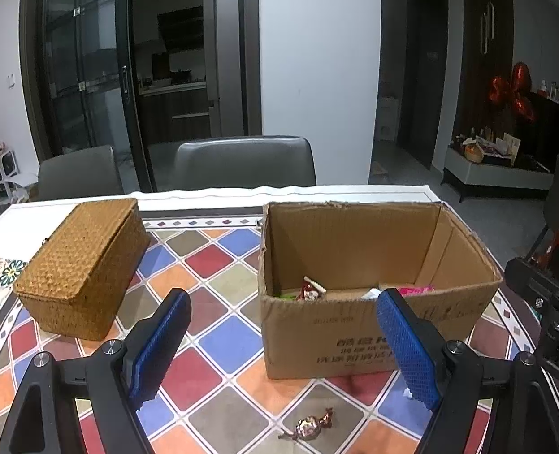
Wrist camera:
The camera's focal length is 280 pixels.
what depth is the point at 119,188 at 0.748 metres
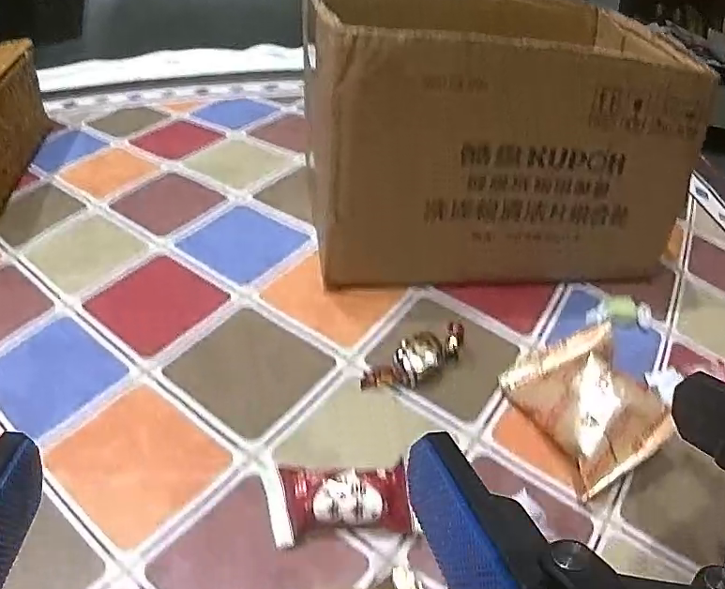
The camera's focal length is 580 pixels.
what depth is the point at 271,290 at 0.326 metres
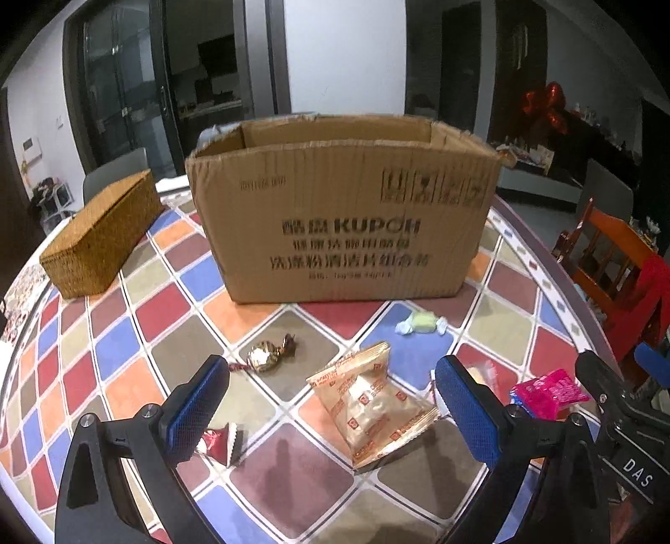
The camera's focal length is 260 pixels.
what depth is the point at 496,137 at 1.722 metres
